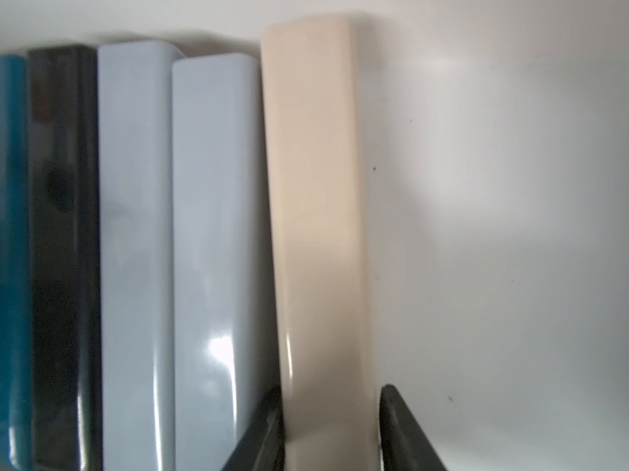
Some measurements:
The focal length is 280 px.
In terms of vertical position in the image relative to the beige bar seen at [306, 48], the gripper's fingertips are further down.
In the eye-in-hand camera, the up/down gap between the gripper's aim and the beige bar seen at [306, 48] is 9.7 centimetres up.
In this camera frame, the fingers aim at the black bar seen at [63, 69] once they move up.
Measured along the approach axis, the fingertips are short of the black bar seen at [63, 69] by 3.8 centimetres.
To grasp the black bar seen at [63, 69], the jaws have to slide left.
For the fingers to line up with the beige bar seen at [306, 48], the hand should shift 0.9 centimetres to the left.
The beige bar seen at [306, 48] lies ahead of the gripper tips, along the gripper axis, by 2.5 centimetres.
